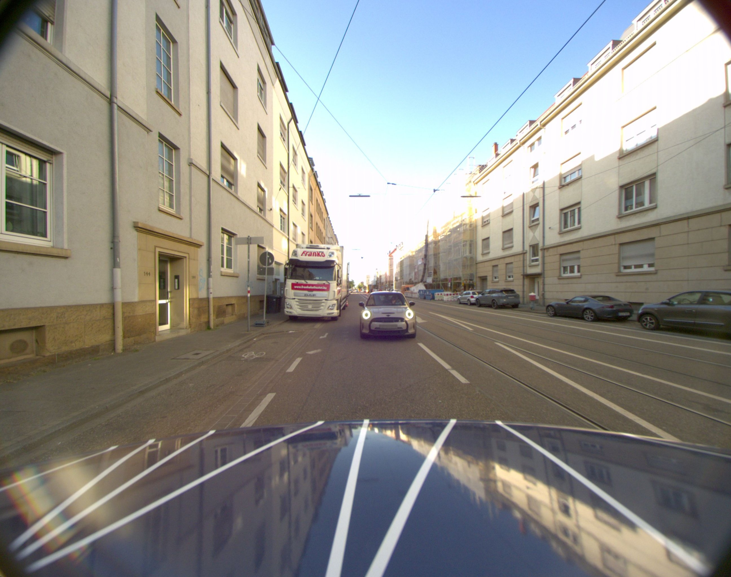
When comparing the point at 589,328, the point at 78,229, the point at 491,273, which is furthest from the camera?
the point at 491,273

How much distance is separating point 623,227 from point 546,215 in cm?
610

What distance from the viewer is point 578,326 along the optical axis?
11152 mm

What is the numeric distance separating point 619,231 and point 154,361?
69.1ft

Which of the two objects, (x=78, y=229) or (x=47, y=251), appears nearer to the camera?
(x=47, y=251)

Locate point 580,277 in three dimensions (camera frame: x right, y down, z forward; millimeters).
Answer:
(13966, -874, 16796)

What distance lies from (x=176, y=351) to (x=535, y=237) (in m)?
24.4

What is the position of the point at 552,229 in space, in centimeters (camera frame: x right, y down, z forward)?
(1390, -465, 1919)

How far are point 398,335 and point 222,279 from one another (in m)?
7.41

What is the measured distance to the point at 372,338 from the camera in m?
7.14

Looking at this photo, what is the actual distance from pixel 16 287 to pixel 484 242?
32.4 meters

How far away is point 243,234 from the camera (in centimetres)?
1195

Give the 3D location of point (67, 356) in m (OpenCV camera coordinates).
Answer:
(-5.44, 1.17, 4.66)

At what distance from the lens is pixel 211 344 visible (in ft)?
23.7

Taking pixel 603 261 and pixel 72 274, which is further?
pixel 603 261

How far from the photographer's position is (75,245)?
4.83 m

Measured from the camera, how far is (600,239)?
15.4 meters

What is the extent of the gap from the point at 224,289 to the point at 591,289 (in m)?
20.6

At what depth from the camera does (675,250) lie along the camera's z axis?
11.8m

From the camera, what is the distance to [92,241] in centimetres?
513

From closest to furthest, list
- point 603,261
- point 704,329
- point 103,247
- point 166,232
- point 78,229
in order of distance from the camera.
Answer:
1. point 78,229
2. point 103,247
3. point 166,232
4. point 704,329
5. point 603,261

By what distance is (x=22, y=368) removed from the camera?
4151 millimetres

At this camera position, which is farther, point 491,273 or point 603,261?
point 491,273
